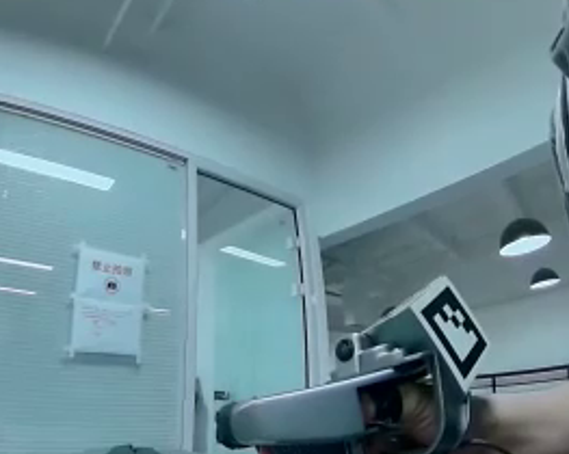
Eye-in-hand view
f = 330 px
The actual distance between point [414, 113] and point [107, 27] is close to 2.1 metres.
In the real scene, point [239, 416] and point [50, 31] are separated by 2.3 metres, point to point.
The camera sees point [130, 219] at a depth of 1.5 metres.
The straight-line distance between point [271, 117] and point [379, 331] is 2.6 metres.
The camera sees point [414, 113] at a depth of 2.3 metres.
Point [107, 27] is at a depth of 1.8 metres.
